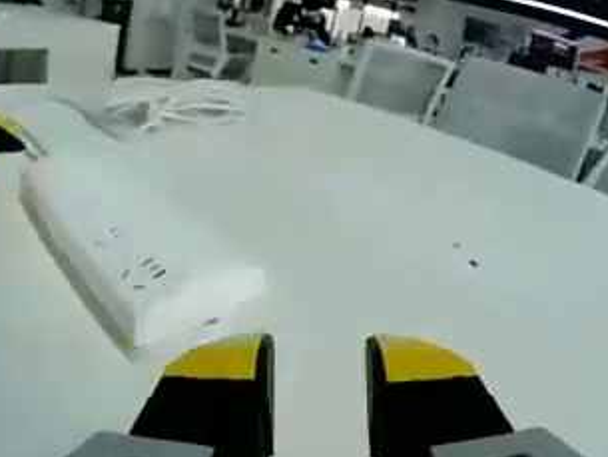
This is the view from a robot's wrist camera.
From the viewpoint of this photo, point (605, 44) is 335.9 centimeters away.
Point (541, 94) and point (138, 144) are 91.4 centimeters apart.
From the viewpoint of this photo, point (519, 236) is 44.3 centimeters away.
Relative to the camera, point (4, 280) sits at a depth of 20.6 centimeters.
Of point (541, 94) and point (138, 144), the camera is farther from point (541, 94).
